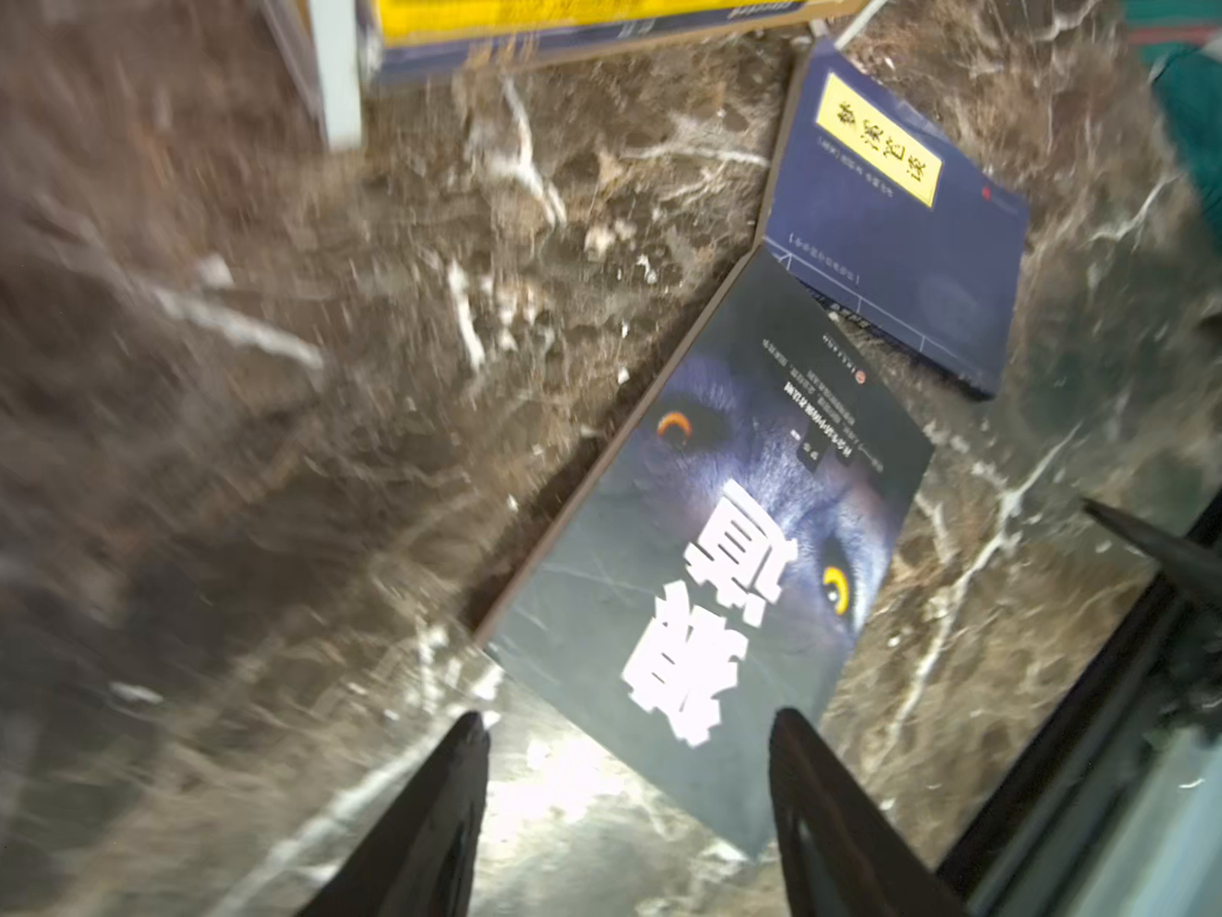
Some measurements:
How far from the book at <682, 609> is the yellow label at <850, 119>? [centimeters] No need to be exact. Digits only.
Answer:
27
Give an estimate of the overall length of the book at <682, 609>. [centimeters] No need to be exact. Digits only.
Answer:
21
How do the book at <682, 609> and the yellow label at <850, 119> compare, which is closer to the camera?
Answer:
book
